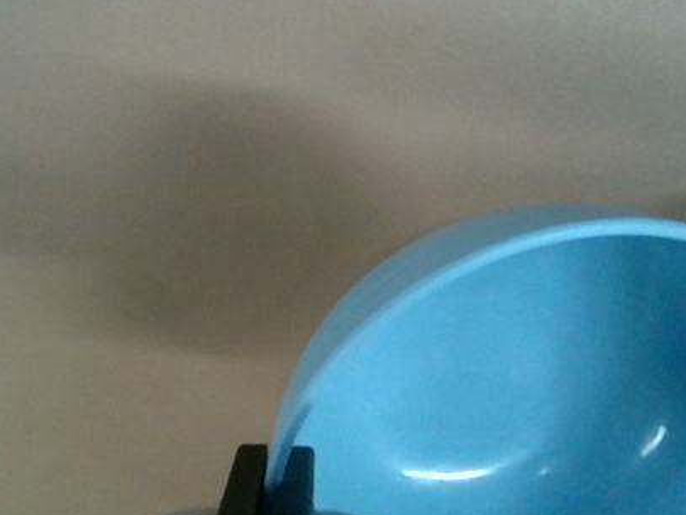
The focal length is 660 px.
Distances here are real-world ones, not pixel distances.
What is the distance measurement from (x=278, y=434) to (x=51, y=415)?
0.261 metres

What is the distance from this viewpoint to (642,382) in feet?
0.622

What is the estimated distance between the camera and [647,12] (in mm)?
285

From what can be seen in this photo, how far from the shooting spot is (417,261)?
0.472 feet

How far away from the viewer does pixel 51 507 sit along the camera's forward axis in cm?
38.6

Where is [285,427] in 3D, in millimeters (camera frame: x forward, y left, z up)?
(141, 13, -37)

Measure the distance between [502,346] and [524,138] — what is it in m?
0.144

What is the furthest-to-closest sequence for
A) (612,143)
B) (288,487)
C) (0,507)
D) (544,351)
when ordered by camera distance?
(0,507), (612,143), (544,351), (288,487)

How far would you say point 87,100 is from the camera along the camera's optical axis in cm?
28.2

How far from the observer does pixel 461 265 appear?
128 millimetres

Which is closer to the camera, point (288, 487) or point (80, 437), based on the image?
point (288, 487)

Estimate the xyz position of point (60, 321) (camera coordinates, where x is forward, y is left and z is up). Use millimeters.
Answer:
(330, 145, -33)

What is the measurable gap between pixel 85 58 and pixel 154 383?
172mm

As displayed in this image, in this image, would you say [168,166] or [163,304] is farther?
[163,304]

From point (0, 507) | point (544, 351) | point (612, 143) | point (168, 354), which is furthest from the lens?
point (0, 507)

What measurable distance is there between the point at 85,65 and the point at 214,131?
0.061 meters

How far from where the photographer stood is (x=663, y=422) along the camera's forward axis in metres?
0.188

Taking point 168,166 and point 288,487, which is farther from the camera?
point 168,166

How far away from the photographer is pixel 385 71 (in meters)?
0.287

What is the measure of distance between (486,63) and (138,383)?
0.240 m

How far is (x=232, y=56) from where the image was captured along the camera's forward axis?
279mm

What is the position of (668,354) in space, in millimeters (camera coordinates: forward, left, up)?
(182, -89, -27)

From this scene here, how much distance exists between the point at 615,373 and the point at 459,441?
0.050m
